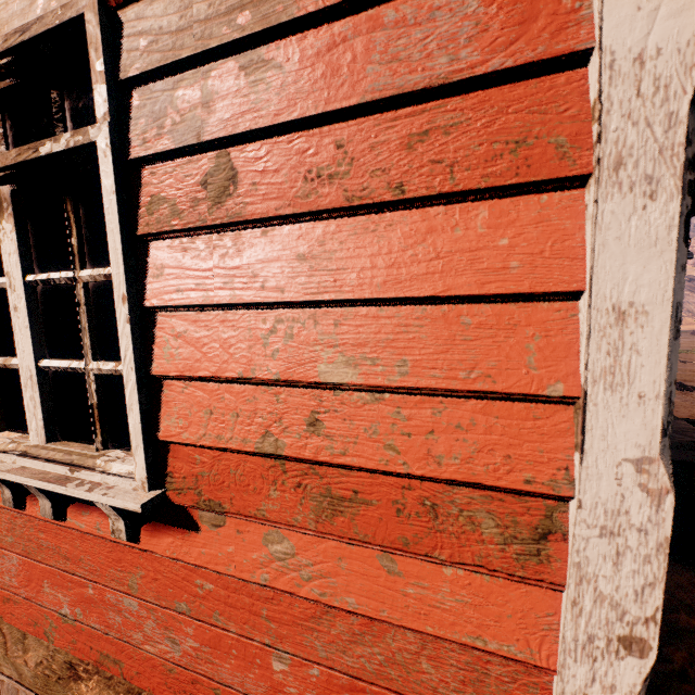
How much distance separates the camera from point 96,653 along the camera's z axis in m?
1.43

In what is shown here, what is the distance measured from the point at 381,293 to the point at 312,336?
0.71 feet

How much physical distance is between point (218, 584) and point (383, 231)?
3.97 ft

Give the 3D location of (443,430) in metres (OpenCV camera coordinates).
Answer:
(0.22, 0.19, 0.81)

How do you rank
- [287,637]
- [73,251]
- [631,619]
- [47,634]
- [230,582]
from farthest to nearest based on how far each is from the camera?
[47,634] > [73,251] > [230,582] > [287,637] > [631,619]

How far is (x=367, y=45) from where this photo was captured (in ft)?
2.50

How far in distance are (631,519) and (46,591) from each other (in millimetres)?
2150

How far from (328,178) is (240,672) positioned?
154 centimetres

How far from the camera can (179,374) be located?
106cm

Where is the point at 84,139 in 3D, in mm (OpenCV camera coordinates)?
(-780, -616, 1029)

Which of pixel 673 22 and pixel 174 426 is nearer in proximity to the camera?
pixel 673 22

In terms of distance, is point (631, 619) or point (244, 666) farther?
point (244, 666)

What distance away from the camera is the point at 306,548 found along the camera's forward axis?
1.00m

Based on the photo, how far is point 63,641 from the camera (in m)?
1.50

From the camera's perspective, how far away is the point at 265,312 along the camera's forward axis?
3.11 feet

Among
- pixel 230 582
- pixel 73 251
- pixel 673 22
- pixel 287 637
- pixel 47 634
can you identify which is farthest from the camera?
pixel 47 634

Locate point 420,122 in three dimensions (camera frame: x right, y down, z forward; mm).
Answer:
(158, -486, 749)

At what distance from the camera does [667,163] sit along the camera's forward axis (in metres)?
0.60

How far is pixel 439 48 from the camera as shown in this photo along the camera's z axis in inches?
28.0

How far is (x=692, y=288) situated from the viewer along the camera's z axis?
34.5m

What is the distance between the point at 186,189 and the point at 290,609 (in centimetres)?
127

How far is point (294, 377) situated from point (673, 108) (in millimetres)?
907

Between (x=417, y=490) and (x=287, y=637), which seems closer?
(x=417, y=490)
